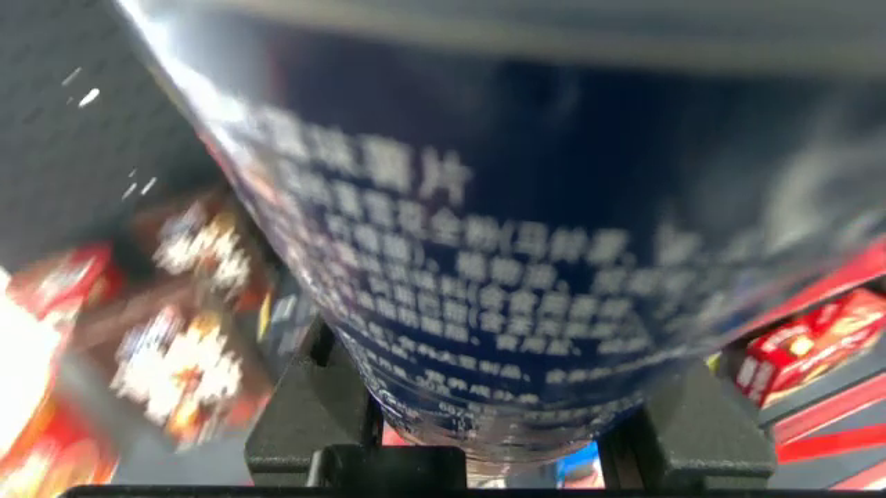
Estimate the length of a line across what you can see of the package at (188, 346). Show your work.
Actual size ≈ 9.6 cm
Edges: (132, 402), (226, 310)
Size in the image = √((226 - 132)² + (402 - 310)²) = 132 px
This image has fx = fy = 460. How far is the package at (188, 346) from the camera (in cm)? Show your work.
Distance = focal length × actual size / size in the image = 460 × 9.6 / 132 = 33.5 cm
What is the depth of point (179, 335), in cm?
31.5
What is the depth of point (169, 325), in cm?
30.9
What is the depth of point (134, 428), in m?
0.342
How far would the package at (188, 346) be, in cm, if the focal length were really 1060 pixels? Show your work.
Distance = focal length × actual size / size in the image = 1060 × 9.6 / 132 = 77.1 cm
